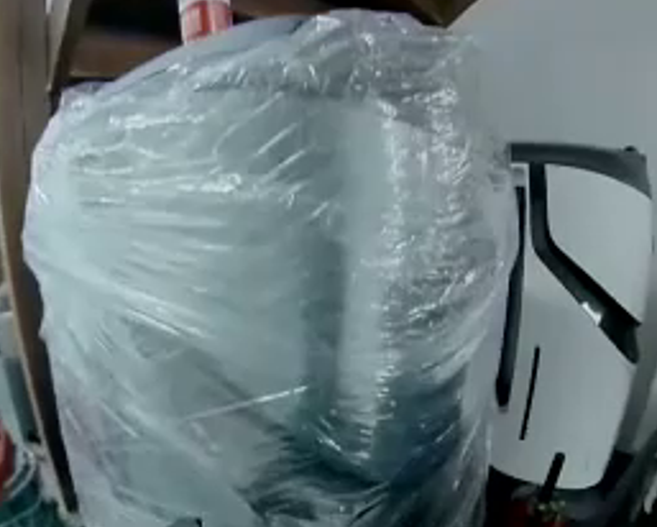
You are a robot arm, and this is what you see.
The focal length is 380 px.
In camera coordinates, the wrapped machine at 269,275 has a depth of 27.9 cm.
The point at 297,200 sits 27.1 cm from the camera.
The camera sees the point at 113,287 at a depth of 34.5 cm.
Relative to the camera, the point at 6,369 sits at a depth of 103.0 cm.
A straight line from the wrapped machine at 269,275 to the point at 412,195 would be 11.6 cm long.
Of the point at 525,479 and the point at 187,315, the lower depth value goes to the point at 187,315.
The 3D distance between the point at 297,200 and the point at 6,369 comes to 141.1 cm.
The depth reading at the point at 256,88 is 27.1 cm.
